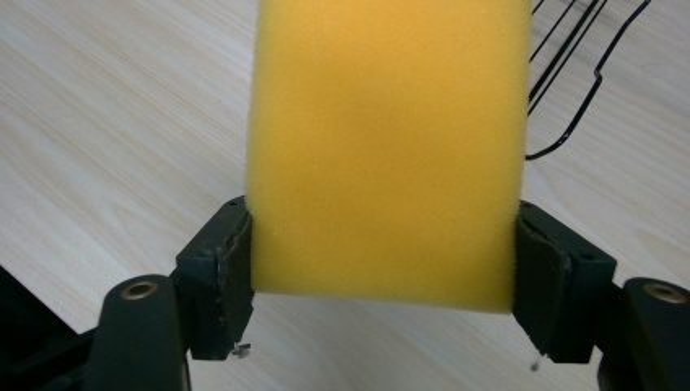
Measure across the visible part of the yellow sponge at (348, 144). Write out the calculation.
Actual span: about 6.5 cm
Opposite edges: (249, 138), (521, 156)
Apparent span = sqrt((521 - 249)^2 + (156 - 138)^2) = 273 px
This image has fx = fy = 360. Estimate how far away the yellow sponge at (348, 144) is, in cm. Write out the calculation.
Distance = focal length * actual span / apparent span = 360 * 6.5 / 273 = 8.6 cm
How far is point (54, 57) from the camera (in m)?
0.26
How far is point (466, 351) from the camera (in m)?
0.21
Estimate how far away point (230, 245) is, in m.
0.07
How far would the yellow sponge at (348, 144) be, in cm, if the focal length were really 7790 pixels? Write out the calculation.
Distance = focal length * actual span / apparent span = 7790 * 6.5 / 273 = 185.5 cm
